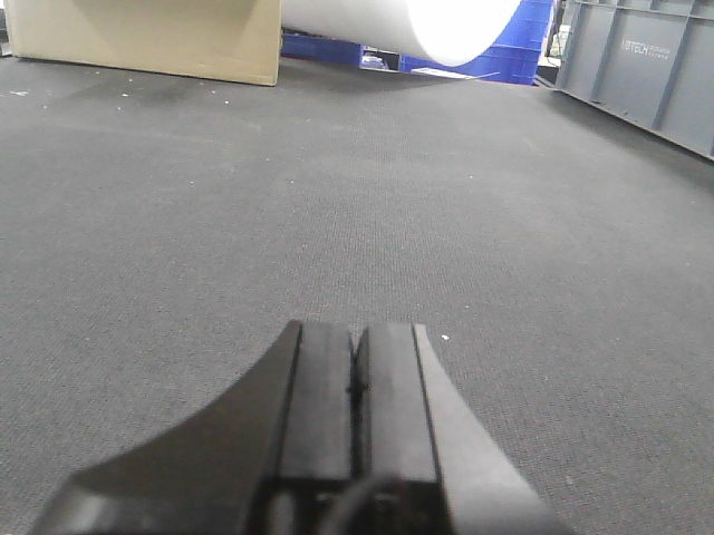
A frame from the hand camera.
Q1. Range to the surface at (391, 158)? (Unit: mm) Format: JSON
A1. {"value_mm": 691}

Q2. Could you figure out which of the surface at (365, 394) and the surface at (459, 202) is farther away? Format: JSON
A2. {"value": "surface at (459, 202)"}

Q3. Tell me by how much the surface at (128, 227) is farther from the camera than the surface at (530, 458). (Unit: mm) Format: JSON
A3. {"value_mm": 174}

